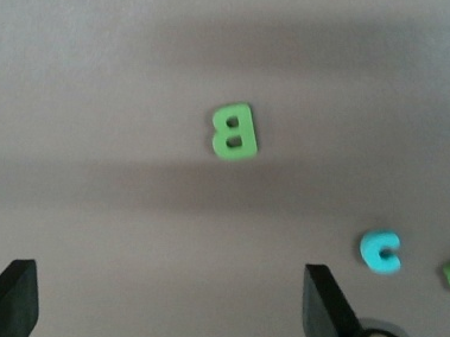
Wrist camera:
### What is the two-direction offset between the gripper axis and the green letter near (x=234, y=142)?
31 millimeters to the right; 33 millimeters up

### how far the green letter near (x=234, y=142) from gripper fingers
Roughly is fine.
roughly 131 millimeters

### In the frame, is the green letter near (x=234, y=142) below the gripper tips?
no

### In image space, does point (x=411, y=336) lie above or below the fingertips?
below

